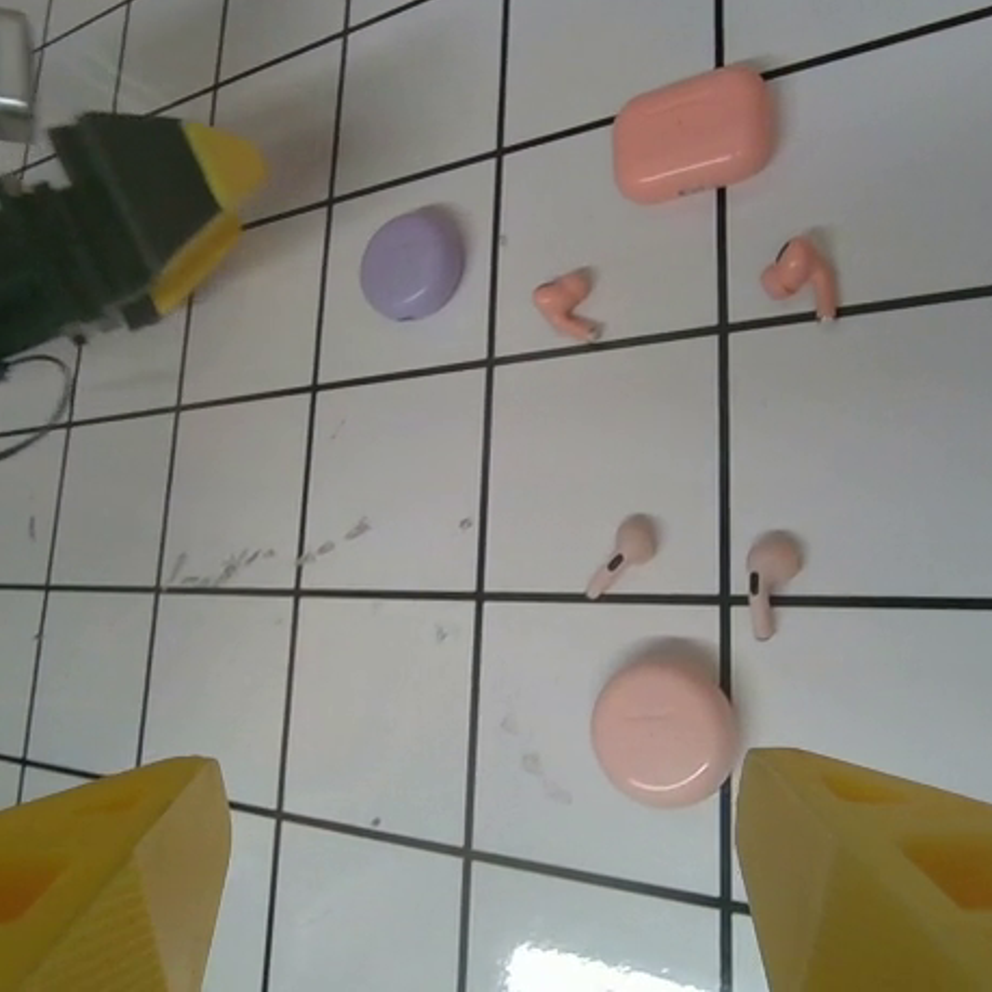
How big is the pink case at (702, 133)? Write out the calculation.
Actual size ~ 6.2 cm
Edges: (613, 159), (779, 111)
Size in pixels = sqrt((779 - 613)**2 + (159 - 111)**2) = 173 px
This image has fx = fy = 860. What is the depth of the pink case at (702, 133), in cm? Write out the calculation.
Distance = focal length * actual size / size in pixels = 860 * 6.2 / 173 = 30.8 cm
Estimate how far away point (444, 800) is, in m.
0.342
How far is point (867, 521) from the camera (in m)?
0.279
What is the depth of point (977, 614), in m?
0.257
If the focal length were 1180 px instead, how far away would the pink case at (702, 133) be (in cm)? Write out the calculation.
Distance = focal length * actual size / size in pixels = 1180 * 6.2 / 173 = 42.3 cm
